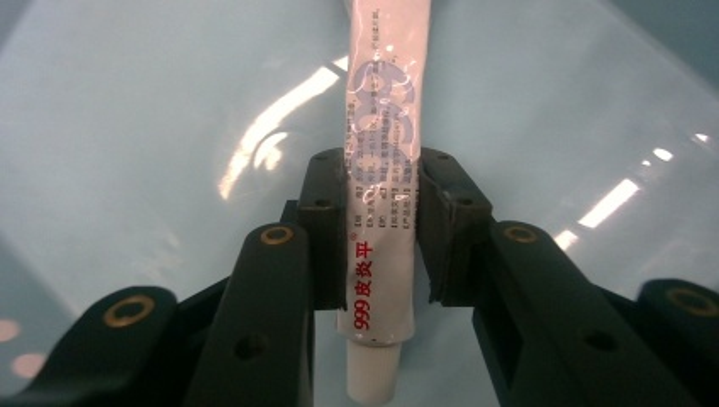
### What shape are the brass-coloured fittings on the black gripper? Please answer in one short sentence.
The brass-coloured fittings are ring-shaped.

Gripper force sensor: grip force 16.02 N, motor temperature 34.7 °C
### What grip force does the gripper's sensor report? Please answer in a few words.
16.02 N

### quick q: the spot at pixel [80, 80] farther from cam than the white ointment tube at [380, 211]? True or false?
true

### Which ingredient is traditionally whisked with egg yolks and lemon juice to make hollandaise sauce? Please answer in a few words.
Melted butter

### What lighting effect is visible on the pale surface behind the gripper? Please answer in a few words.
Bright, glossy light reflections

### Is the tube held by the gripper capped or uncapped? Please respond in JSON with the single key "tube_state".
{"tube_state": "capped"}

